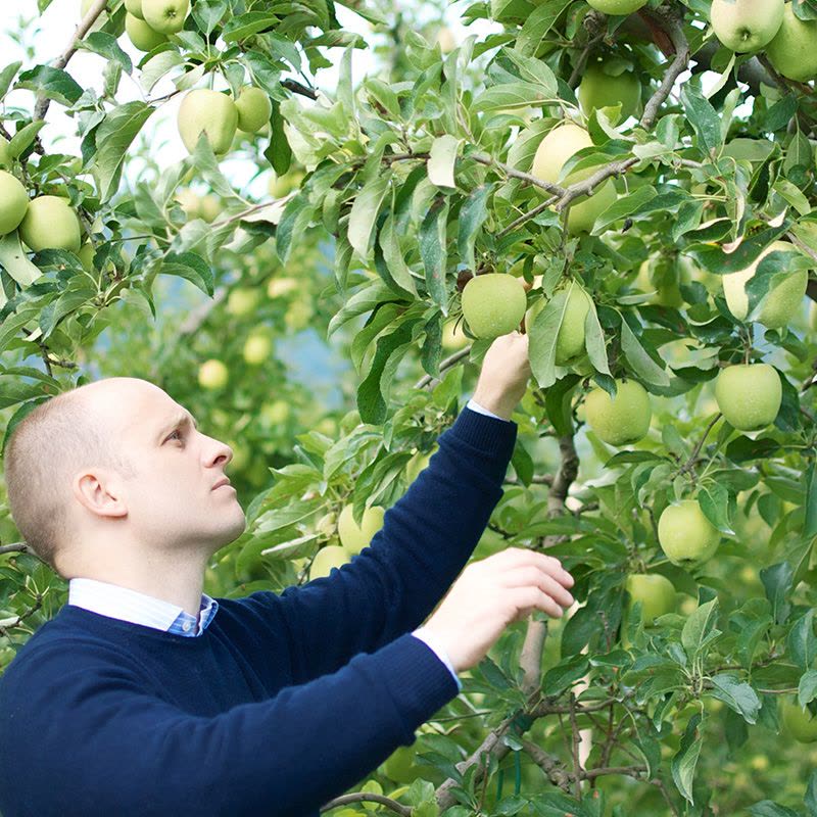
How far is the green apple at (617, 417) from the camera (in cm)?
161.3
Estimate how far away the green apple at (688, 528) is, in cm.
162.1
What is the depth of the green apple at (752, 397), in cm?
155.3
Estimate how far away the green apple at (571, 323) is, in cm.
139.2
